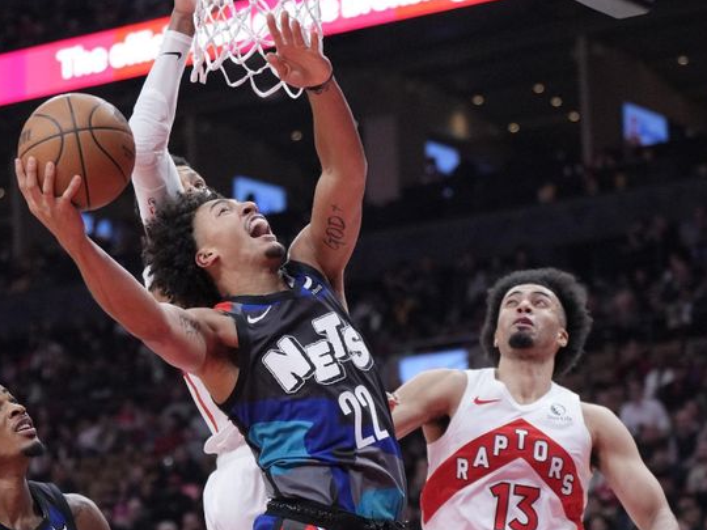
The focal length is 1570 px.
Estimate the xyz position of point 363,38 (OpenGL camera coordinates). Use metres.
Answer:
(0.13, 2.88, -19.96)

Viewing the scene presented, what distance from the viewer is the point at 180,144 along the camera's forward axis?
24.6 meters

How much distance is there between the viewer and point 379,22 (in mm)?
16377

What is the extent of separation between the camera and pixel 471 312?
17.8 m

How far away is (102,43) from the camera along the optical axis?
17.8m

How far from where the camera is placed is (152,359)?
19779 millimetres

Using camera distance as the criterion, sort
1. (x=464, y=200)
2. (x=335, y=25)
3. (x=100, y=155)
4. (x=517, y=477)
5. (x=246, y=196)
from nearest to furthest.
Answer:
(x=100, y=155)
(x=517, y=477)
(x=335, y=25)
(x=464, y=200)
(x=246, y=196)

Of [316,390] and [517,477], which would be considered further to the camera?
[517,477]

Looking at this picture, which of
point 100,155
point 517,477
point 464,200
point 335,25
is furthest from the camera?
point 464,200

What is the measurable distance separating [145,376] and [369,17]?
591 cm

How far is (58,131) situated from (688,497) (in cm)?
873

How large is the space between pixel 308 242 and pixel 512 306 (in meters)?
1.37

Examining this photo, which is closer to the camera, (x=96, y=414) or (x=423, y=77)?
(x=96, y=414)

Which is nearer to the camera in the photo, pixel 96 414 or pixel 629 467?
pixel 629 467

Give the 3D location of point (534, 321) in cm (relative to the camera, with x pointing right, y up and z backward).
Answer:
(61, -19, -535)

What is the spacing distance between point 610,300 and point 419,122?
6449 millimetres

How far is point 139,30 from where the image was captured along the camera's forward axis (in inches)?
688

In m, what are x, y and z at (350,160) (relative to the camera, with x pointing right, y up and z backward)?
(-0.01, 0.28, -4.21)

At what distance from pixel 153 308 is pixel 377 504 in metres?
0.73

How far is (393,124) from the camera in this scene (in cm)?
2216

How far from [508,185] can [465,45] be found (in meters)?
2.72

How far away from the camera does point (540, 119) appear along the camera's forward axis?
24.9 meters

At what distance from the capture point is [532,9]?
1966 centimetres
